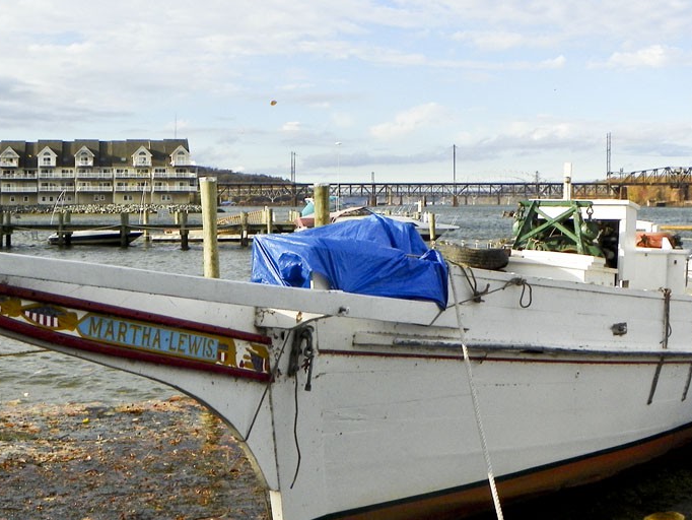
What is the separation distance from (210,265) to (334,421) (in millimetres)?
5618

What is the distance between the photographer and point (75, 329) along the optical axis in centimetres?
504

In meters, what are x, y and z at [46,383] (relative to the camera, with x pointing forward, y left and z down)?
(13.74, 4.84, 1.99)

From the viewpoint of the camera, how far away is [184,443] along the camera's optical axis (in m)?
10.0

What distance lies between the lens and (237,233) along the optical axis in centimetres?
5367

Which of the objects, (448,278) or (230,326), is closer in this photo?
(230,326)

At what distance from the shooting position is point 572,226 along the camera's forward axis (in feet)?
33.6

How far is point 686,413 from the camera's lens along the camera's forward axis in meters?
10.1

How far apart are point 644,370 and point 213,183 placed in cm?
632

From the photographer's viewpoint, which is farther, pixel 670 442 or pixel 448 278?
pixel 670 442

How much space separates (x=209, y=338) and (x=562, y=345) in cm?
357

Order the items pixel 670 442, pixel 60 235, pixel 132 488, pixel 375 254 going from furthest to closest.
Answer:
pixel 60 235 → pixel 670 442 → pixel 132 488 → pixel 375 254

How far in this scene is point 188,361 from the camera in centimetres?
547

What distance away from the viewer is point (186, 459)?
940 cm

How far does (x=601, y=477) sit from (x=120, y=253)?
4161 cm

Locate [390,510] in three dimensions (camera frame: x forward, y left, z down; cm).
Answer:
(673, -35, 199)

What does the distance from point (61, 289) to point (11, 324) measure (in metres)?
0.34

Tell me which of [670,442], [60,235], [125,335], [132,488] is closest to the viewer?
[125,335]

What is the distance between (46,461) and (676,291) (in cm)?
762

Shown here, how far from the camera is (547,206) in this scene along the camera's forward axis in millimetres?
10633

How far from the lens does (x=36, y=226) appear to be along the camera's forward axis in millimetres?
50655

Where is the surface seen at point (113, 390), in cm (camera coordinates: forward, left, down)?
(1335, 365, 205)
